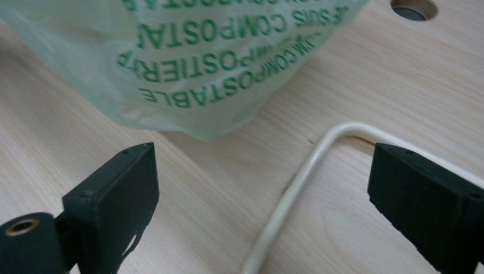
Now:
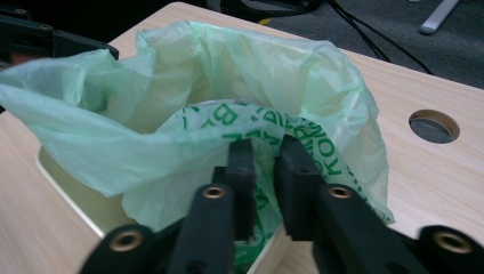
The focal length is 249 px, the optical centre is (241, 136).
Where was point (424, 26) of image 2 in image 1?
out of view
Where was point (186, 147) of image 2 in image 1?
out of view
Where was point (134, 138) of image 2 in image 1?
out of view
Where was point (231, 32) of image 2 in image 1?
out of view
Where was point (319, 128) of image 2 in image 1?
out of view
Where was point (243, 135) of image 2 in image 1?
moved
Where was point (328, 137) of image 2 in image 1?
out of view
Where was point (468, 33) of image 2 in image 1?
out of view
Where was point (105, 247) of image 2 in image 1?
on the gripper
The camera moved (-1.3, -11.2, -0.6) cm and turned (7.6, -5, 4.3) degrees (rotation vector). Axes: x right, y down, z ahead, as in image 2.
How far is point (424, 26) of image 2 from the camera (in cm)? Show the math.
Same point in image 1: out of view, so can't triangulate
Depth ≈ 127.9 cm
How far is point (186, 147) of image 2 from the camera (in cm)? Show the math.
Same point in image 1: out of view, so can't triangulate
Depth ≈ 9.3 cm
